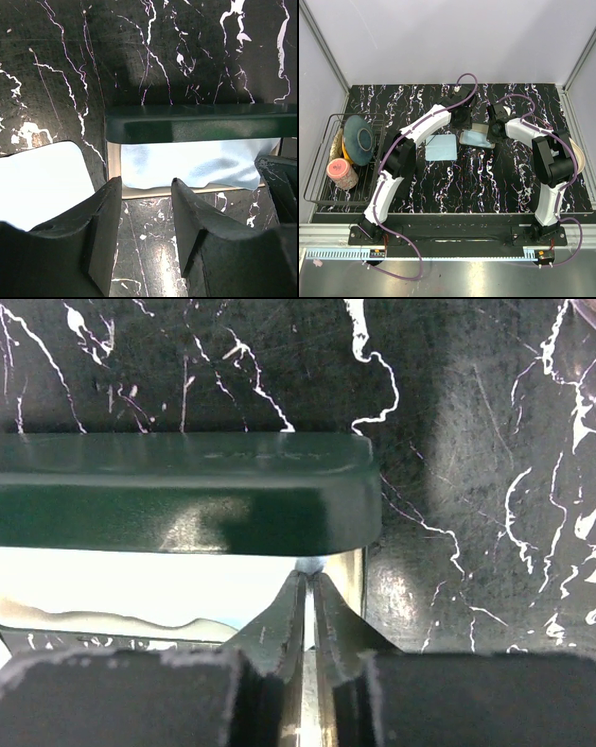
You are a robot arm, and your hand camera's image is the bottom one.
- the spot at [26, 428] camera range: 160 millimetres
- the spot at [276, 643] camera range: 86 millimetres
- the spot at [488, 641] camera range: 165 millimetres
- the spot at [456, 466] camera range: 142 millimetres
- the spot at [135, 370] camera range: 147 millimetres
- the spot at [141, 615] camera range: 179 millimetres
